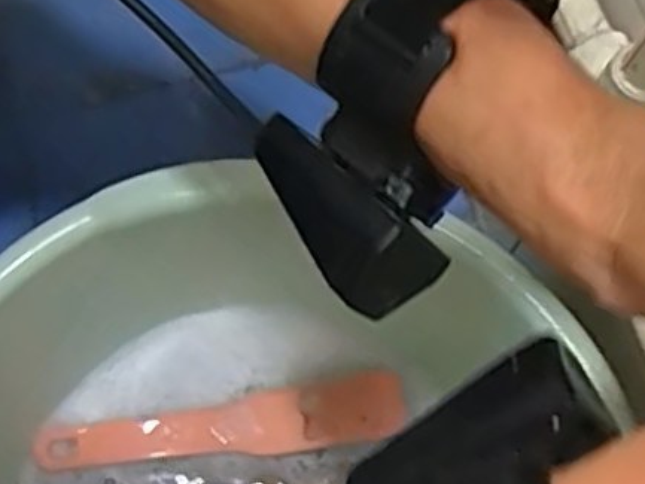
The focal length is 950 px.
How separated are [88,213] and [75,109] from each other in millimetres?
229

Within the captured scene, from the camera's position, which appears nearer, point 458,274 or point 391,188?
point 391,188

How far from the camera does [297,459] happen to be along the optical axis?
58.0 centimetres

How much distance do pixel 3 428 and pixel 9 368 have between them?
3.6cm

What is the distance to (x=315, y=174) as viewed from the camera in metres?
0.29

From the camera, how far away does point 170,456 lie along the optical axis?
0.58 meters

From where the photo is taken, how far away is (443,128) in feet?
0.81

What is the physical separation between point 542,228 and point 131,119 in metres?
0.51

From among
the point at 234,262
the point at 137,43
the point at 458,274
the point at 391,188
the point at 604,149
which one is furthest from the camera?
the point at 137,43

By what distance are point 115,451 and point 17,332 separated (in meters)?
0.10

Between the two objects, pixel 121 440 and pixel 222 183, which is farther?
pixel 121 440

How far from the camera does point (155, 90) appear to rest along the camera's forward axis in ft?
2.29

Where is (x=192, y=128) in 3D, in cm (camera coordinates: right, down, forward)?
(-9.5, -8.3, 69.3)

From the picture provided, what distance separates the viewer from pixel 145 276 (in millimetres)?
598

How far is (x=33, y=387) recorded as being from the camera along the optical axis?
56.7 centimetres

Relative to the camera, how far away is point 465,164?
0.24 m

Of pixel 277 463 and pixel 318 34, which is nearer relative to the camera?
pixel 318 34

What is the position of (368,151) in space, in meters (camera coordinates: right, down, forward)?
(0.013, -0.027, 0.280)

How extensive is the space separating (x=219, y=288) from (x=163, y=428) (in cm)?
9.5

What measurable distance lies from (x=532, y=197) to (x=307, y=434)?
0.38m

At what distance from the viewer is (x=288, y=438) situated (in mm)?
584

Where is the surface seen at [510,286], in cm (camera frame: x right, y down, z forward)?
(9.6, 2.3, 49.6)

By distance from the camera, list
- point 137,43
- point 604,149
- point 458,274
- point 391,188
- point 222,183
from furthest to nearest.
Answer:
point 137,43 → point 458,274 → point 222,183 → point 391,188 → point 604,149
